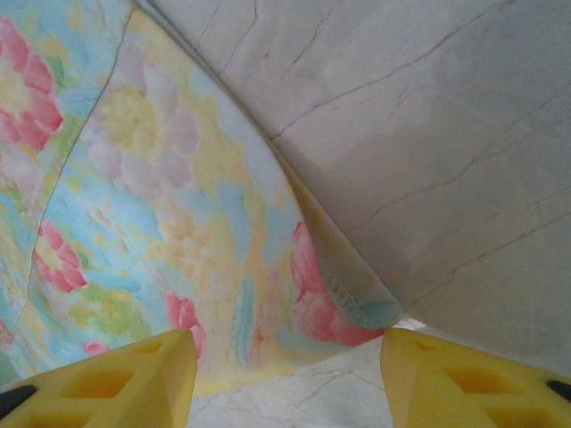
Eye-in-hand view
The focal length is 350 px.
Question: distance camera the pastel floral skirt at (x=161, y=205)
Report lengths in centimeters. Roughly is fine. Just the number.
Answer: 13

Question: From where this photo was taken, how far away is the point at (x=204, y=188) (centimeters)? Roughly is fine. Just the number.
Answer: 12

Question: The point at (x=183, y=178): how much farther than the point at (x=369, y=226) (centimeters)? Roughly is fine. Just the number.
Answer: 3

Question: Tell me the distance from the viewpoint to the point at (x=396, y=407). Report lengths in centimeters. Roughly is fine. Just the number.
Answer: 8

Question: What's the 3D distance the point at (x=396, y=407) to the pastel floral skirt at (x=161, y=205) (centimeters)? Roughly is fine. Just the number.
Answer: 10

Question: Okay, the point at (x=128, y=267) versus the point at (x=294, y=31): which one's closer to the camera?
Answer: point at (x=294, y=31)

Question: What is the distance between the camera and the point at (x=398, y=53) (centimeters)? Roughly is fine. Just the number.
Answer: 7

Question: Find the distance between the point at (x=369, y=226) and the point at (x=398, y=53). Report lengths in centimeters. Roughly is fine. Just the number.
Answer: 4

